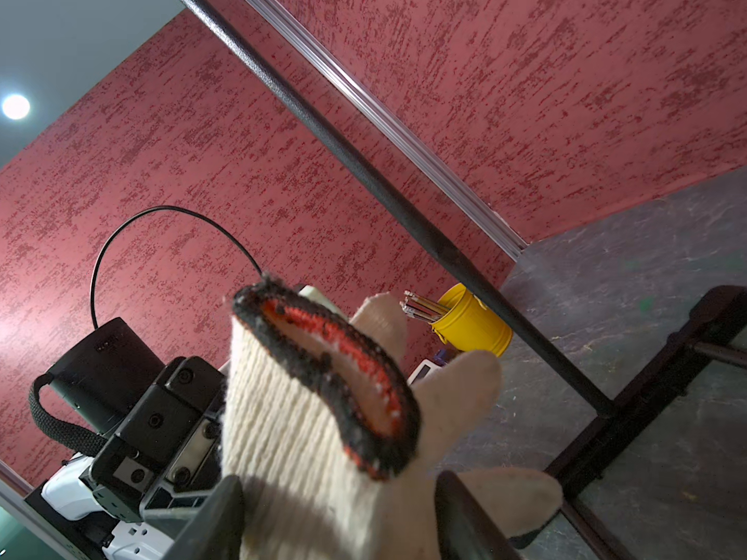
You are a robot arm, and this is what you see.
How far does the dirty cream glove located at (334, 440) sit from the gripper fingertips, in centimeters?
That's about 2.2 centimeters.
